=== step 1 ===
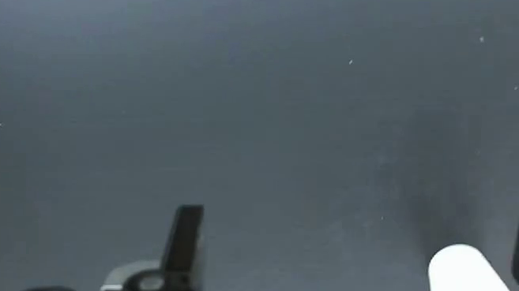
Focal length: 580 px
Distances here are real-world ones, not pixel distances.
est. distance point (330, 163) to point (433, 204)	117 mm
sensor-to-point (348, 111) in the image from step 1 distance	580 mm
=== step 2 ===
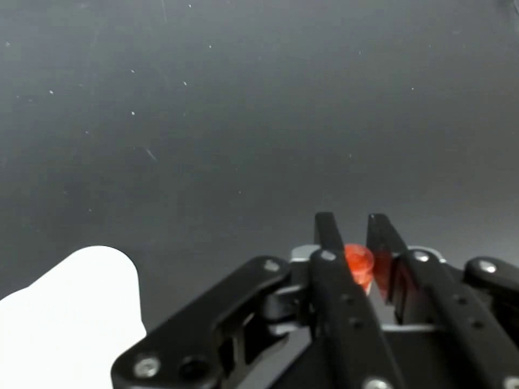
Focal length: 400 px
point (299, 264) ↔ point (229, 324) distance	39 mm
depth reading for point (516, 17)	360 mm
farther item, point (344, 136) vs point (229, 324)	Point (344, 136)
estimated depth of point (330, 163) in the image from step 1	603 mm
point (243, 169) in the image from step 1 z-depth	616 mm
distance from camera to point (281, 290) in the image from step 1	671 mm
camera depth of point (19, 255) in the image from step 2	313 mm
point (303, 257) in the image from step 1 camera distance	650 mm
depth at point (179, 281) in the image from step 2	343 mm
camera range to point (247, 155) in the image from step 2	333 mm
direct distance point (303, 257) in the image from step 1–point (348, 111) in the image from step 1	179 mm
